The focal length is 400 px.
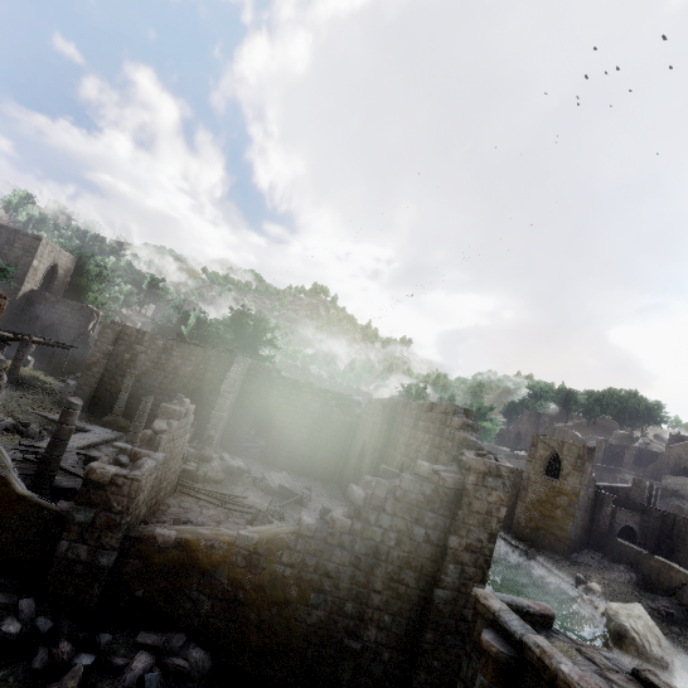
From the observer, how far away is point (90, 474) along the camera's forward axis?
32.6 ft

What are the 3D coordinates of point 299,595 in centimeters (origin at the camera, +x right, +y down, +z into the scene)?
(-121, 677, 1079)

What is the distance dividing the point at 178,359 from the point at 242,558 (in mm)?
21910

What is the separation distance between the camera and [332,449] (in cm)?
3065

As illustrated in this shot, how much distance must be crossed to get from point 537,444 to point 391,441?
33250 mm

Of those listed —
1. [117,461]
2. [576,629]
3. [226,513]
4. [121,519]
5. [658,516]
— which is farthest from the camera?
[658,516]

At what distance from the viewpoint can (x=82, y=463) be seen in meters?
16.1

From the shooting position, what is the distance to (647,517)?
44821 millimetres

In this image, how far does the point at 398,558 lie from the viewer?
36.9 feet

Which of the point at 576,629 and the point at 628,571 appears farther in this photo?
the point at 628,571

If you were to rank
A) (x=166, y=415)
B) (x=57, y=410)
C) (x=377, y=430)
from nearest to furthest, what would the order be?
(x=166, y=415)
(x=377, y=430)
(x=57, y=410)

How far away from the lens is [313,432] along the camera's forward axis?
30589mm

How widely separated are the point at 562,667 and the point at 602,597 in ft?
124

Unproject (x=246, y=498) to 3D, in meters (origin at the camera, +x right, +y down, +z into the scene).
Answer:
(-4.79, 7.56, 19.56)

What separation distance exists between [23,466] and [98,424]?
12609 mm

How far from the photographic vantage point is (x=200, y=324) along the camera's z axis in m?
44.8

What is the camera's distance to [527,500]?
148 feet

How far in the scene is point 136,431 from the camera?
19.6m

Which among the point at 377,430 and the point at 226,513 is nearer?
the point at 226,513

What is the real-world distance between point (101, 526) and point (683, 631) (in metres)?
41.0

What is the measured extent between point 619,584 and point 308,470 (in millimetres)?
29622

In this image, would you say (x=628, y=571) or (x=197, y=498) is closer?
(x=197, y=498)

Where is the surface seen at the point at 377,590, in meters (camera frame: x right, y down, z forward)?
(0.91, 6.80, 11.09)
